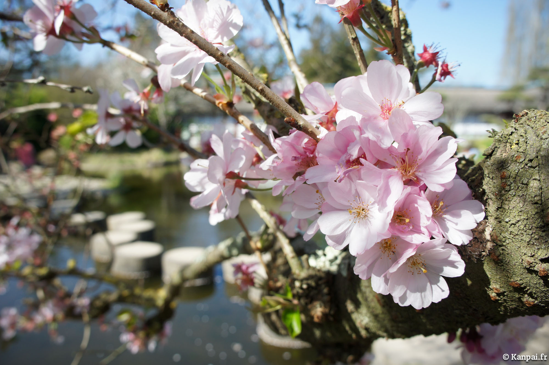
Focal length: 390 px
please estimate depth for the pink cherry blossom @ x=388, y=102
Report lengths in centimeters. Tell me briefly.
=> 16.9 centimetres from the camera.
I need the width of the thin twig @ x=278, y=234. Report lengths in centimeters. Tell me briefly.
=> My estimate is 0.4 centimetres.
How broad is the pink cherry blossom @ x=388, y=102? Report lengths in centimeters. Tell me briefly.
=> My estimate is 4.0 centimetres.
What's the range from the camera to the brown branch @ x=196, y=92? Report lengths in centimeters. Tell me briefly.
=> Somewhere near 22.1 centimetres.
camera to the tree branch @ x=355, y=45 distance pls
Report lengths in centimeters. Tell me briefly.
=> Close to 20.2 centimetres.
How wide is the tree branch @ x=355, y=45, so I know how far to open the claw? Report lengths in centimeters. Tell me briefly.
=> Around 0.5 centimetres across.
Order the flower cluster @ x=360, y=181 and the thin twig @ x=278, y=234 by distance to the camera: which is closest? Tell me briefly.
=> the flower cluster
